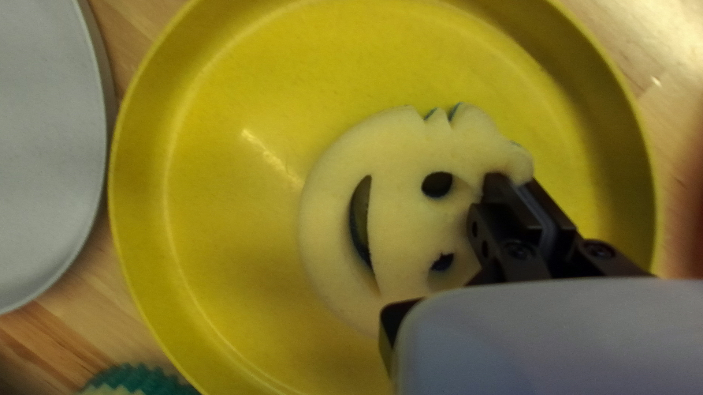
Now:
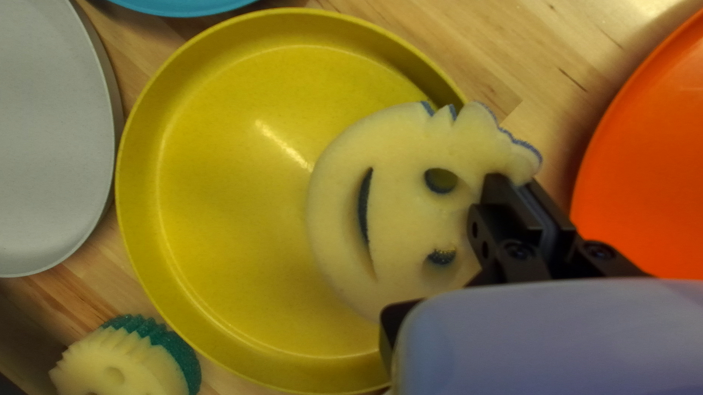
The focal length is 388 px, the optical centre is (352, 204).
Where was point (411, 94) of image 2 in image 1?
[519, 62]
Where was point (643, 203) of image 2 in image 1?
out of view
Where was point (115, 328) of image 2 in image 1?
[112, 386]
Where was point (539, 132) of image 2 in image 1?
[686, 114]
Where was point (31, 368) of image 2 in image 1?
out of view
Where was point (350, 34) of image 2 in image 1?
out of view
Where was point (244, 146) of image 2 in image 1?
[286, 137]
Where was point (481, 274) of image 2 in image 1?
on the gripper
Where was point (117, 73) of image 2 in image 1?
[109, 42]
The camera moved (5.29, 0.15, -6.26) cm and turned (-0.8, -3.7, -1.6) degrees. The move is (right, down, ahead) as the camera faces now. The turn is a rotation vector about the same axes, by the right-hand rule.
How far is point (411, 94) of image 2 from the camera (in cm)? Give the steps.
Match in image 1: (519, 62)
Lens distortion: small
Corrected for the turn = (519, 62) rotated by (0.8, 3.7, 1.6) degrees = (555, 57)
Parallax in x = 555 - 411 = 144 px
Pixels from centre = 555 - 352 = 203 px
Depth = (focal length · move right - pixels from centre · move ahead) / parallax = (388 · 5.29 - 203 · (-6.26)) / 144 = (2052.52 - (-1270.78)) / 144 = 3323.3 / 144 = 23.1 cm
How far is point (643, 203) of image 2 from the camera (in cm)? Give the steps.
Match in image 1: out of view, so can't triangulate
Estimated depth ≈ 22.3 cm
